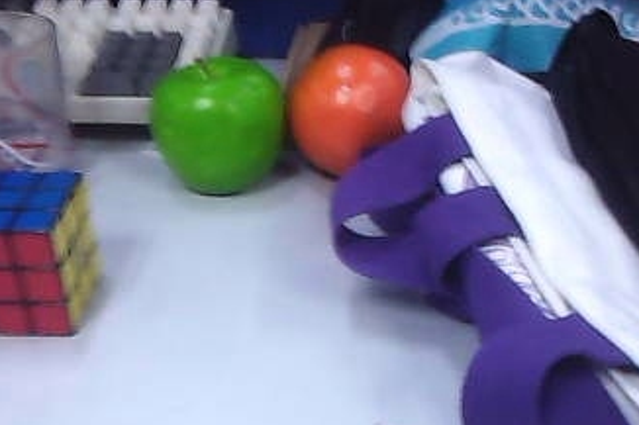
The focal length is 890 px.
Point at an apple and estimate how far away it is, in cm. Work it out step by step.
Location: (218, 110)
Endpoints: (217, 57), (217, 194)
Apparent size = 194 − 57 = 137 px
Actual size ≈ 7.8 cm
Depth = focal length × actual size / apparent size = 890 × 7.8 / 137 = 50.7 cm
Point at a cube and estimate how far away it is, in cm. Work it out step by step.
Location: (12, 247)
Endpoints: (11, 171), (11, 333)
Apparent size = 333 − 171 = 162 px
Actual size ≈ 7.7 cm
Depth = focal length × actual size / apparent size = 890 × 7.7 / 162 = 42.3 cm
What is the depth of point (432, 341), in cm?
40.7
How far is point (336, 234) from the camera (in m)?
0.409
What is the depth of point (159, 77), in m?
0.571
